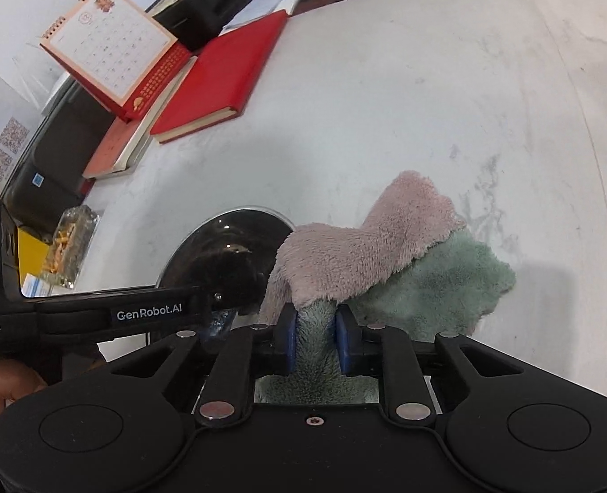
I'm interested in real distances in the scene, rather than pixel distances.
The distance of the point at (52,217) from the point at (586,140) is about 0.794 m.
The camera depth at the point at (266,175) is 0.310 m.
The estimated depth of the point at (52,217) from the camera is 0.527 m.
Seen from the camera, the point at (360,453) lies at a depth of 0.047 m.
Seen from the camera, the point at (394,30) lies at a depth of 0.320 m.
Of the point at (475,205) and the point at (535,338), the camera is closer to the point at (535,338).
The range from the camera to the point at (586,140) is 0.165 m.
